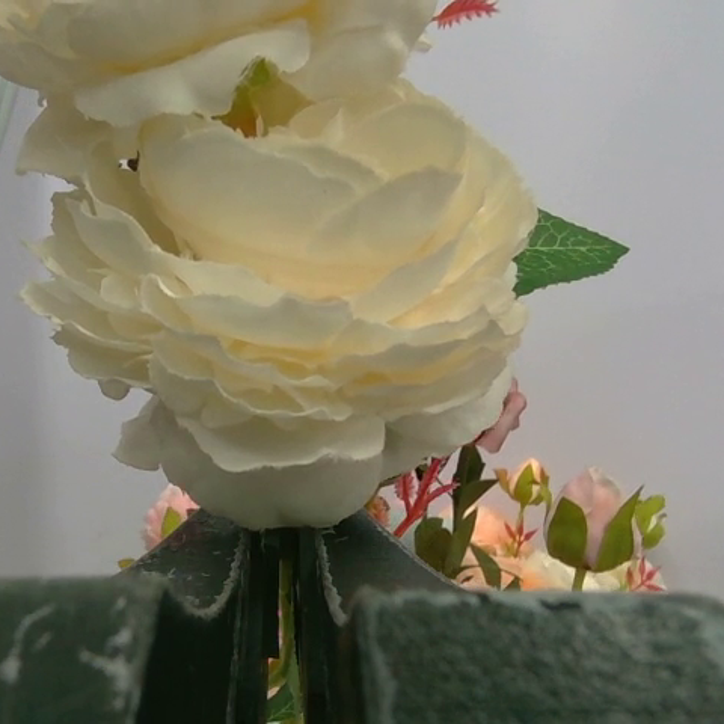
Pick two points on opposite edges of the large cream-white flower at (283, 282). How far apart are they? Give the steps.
Real span ≈ 5.0 cm
Opposite edges: (265, 135), (313, 524)
Span in the image = sqrt((313 - 265)^2 + (524 - 135)^2) = 392 px
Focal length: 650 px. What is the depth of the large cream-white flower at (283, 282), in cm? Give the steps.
Distance = focal length * real span / span in the image = 650 * 5.0 / 392 = 8.3 cm
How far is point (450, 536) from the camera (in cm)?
32.5
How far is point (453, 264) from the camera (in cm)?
8.3
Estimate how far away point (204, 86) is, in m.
0.076
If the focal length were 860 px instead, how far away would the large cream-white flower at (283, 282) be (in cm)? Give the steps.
Distance = focal length * real span / span in the image = 860 * 5.0 / 392 = 11.0 cm
